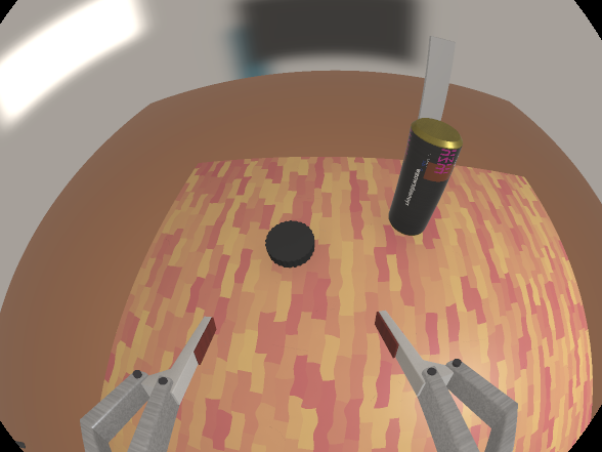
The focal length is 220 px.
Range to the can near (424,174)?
approximately 180 mm
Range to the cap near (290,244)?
approximately 246 mm
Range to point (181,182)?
approximately 1697 mm
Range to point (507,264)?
approximately 205 mm
